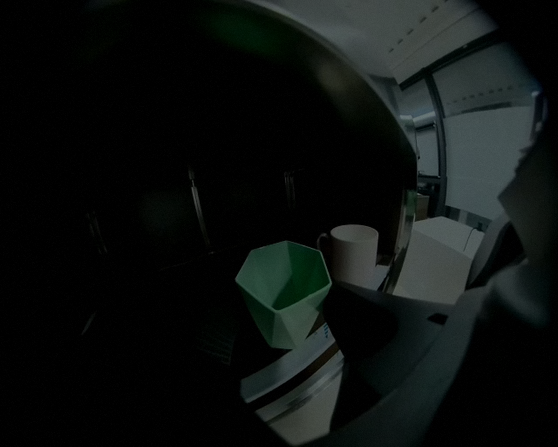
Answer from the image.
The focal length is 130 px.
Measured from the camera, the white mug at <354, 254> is 19 centimetres away.
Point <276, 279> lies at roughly 12 centimetres from the camera.
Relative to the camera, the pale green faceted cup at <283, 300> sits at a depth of 12 centimetres.
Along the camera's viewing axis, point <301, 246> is 11 centimetres out.
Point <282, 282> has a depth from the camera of 12 centimetres.
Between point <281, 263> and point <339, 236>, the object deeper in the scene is point <339, 236>.
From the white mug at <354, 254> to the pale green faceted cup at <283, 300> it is 13 centimetres.
